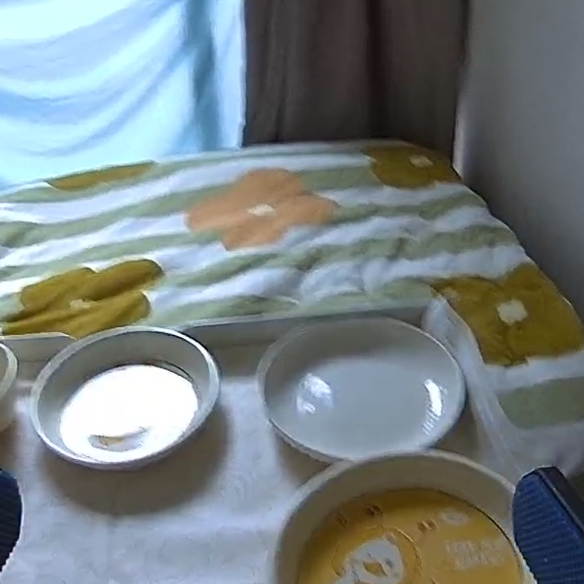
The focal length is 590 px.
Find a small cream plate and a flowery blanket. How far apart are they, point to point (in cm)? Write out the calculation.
Small cream plate: pixel (126, 394), depth ≈ 54.1 cm
Flowery blanket: pixel (322, 226), depth ≈ 110.7 cm
Difference across the image ≈ 33.6 cm
Depth difference = 110.7 − 54.1 = 56.6 cm
Straight-line distance = √(difference across the image² + depth difference²) = √(33.6² + 56.6²) = 65.8 cm
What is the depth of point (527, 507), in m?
0.104
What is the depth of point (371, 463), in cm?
41.2
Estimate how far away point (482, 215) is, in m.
1.095
